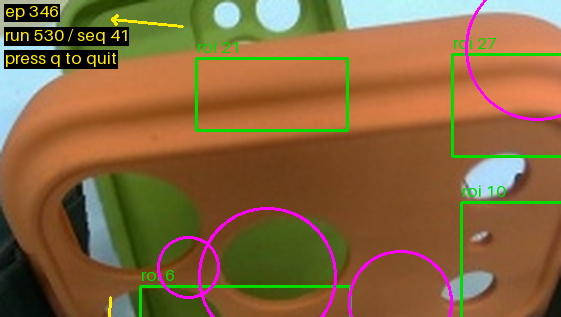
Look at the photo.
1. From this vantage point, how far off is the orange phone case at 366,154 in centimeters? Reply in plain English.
6.0 centimetres or so.
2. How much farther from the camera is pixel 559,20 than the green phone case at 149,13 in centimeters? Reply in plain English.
Roughly 12.1 centimetres farther from the camera.
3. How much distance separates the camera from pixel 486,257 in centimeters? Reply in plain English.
Around 7.3 centimetres.
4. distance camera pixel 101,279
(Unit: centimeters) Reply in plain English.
Around 7.1 centimetres.
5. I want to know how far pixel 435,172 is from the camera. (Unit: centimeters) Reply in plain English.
I'd say 6.3 centimetres.
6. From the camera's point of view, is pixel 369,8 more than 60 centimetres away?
no
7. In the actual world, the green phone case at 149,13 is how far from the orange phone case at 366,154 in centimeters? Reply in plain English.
About 9.3 centimetres apart.
